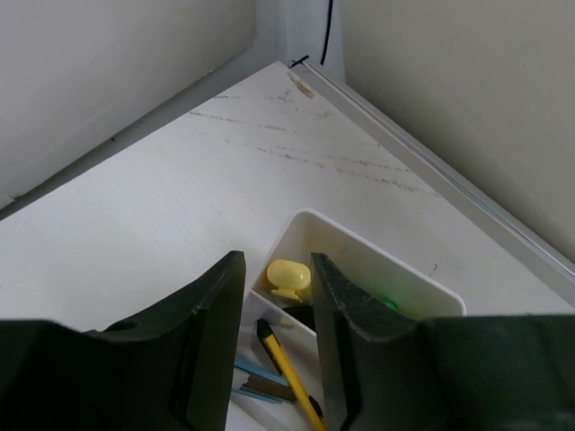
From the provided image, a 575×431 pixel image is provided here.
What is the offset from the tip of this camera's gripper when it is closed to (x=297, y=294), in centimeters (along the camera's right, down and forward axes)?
(1.0, 2.4, 3.8)

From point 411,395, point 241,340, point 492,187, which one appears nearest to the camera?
point 411,395

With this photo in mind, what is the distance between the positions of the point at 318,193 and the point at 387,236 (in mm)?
77

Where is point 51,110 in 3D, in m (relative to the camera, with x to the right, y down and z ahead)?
(-0.242, -0.111, 0.352)

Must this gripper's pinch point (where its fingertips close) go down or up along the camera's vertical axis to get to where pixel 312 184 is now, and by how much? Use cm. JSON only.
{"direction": "up", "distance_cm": 5.2}

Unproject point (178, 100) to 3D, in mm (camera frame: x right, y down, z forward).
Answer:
(-148, -159, 463)

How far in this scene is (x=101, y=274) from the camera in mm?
304

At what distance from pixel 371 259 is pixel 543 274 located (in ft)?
0.734

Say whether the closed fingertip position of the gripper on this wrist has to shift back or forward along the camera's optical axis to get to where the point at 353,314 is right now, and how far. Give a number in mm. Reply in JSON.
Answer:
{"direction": "back", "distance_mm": 70}

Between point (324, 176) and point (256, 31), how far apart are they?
0.267m

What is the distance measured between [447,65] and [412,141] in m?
0.087

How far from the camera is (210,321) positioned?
0.291 ft

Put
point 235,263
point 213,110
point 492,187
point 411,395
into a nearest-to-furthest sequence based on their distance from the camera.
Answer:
point 411,395, point 235,263, point 492,187, point 213,110

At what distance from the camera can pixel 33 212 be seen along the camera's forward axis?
1.083 feet

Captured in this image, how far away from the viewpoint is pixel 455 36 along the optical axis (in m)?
0.296

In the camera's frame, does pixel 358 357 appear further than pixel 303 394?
No

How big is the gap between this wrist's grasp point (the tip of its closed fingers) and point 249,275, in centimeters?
16.2

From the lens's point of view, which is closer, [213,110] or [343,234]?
[343,234]

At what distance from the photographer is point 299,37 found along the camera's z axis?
55.3 cm

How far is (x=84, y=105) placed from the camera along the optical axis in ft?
1.225

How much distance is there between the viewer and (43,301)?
293 mm

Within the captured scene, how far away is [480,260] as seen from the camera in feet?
1.023

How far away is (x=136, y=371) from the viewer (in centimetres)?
5.1

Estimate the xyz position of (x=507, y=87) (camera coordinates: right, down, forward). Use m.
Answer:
(0.176, -0.108, 0.282)

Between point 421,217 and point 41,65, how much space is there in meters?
0.379

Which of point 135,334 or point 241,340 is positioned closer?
point 135,334

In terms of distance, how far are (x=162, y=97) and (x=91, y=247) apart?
0.220 metres
